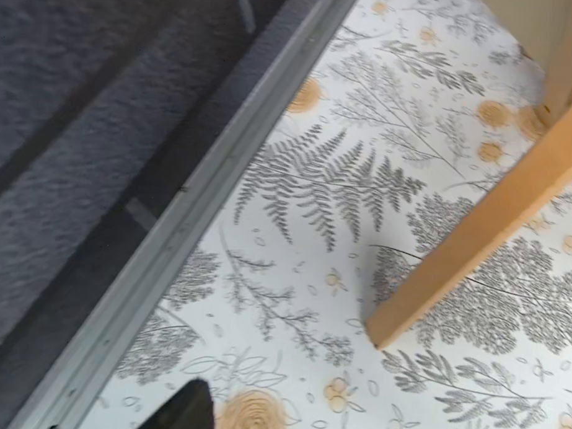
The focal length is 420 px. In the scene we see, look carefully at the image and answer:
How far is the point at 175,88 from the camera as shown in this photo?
337 millimetres

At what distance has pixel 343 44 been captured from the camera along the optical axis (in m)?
0.38

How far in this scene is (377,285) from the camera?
29.6cm

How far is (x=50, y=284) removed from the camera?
1.062 feet

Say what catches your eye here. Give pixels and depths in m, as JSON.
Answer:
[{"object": "floral mat", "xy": [313, 186], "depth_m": 0.332}]

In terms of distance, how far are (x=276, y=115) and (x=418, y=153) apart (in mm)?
129

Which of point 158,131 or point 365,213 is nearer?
point 365,213

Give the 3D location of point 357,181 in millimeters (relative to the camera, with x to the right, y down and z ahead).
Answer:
(58, -24, 327)

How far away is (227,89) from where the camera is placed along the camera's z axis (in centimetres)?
39.4

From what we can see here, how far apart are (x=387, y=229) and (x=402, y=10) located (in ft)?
0.73

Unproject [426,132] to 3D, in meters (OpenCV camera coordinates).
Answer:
(0.119, -0.064, 0.334)

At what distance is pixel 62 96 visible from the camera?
263mm

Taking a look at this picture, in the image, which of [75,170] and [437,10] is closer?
[75,170]

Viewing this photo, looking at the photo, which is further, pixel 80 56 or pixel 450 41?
pixel 450 41

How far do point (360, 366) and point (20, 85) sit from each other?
23.6 cm

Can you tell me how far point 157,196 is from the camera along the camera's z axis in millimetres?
379

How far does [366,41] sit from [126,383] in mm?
309

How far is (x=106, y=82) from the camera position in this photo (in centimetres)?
28.3
